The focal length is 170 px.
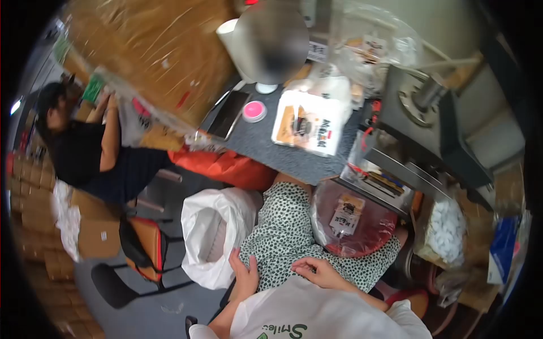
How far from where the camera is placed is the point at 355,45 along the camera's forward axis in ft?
1.544

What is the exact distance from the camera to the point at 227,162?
62.8 cm

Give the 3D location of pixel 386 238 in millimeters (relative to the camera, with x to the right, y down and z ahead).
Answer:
(388, 233, 467)

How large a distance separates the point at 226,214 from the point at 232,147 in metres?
0.280

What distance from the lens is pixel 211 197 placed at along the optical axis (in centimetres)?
60.0

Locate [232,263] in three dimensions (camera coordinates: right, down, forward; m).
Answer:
(-0.103, 0.239, 0.392)

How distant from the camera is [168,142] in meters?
0.478

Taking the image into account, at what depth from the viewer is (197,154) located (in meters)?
0.628

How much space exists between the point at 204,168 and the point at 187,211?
184mm

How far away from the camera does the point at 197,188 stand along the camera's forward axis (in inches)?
46.43

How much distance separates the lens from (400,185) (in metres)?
0.309

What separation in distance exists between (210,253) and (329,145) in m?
0.765

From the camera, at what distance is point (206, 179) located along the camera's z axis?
3.825 feet

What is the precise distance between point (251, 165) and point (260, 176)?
7.75 inches

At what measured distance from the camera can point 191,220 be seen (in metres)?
0.631

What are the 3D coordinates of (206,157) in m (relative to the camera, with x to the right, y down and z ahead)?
(-0.250, -0.049, 0.622)
